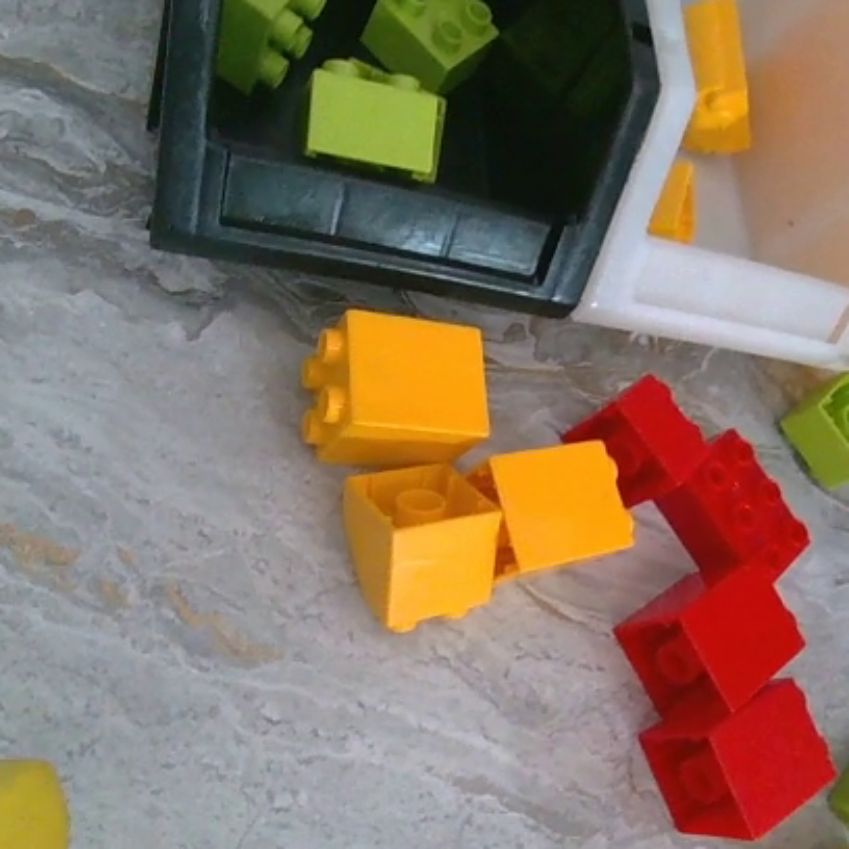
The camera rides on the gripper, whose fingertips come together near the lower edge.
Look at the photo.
From the wrist camera, does the yellow-orange studded plastic brick near <396, 383> show up left or right of the gripper? left
Is the gripper pointing at the green lego near <429, 40> tightly enough, meaning within 2 inches? Answer yes or no. no
Camera distance of the red lego near <737, 775>? I need it in inches. A rough figure will do. about 9 inches
How far ahead along the tool axis is the green lego near <429, 40> from the TCP? I need it in inches. A rough figure will do. about 9 inches
